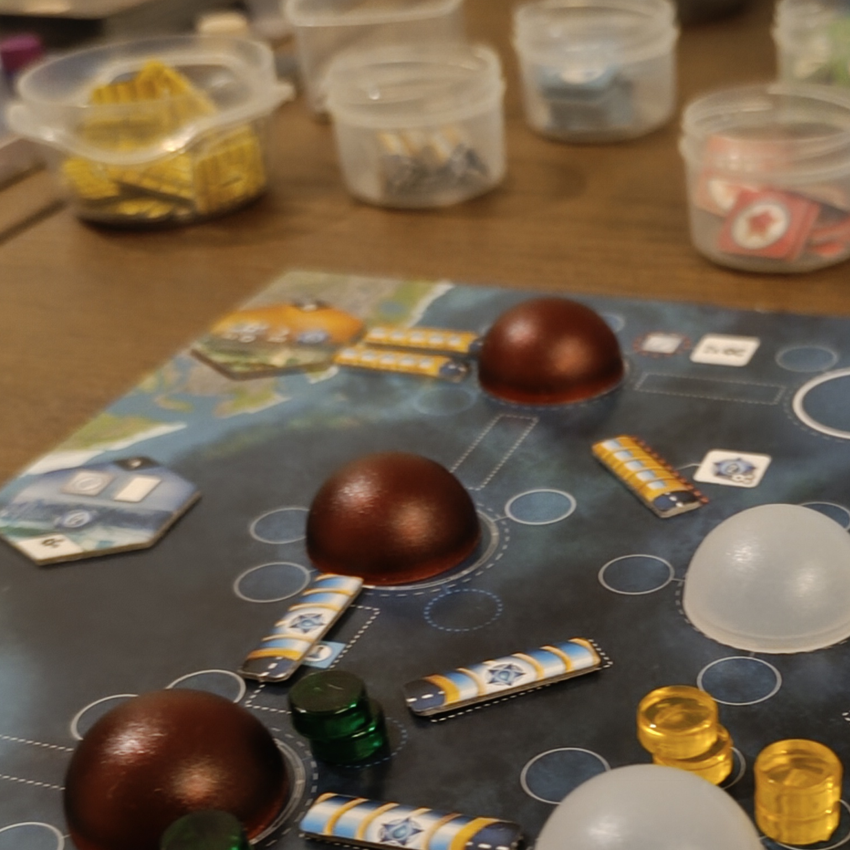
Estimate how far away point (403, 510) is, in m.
0.273
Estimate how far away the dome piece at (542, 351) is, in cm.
33.1
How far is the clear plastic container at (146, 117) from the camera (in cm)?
42.3
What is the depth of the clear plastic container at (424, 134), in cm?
42.4
